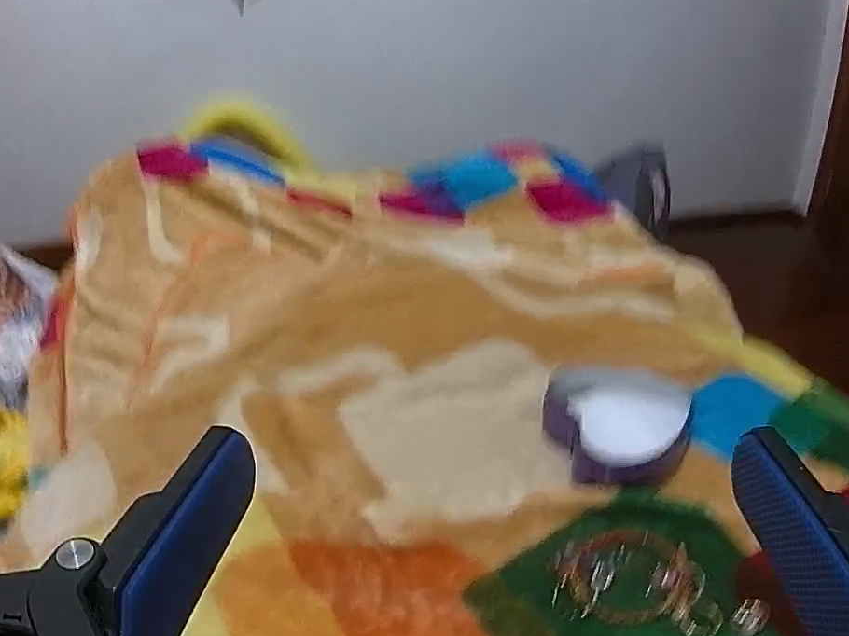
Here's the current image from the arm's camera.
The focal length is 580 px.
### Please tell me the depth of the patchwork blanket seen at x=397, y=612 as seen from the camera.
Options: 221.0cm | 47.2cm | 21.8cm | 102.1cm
21.8cm

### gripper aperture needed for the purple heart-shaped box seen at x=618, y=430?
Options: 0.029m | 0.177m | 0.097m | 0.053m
0.097m

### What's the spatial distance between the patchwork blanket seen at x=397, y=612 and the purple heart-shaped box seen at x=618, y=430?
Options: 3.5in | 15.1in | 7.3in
7.3in

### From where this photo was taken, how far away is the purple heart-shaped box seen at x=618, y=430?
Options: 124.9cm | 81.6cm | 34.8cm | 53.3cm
34.8cm

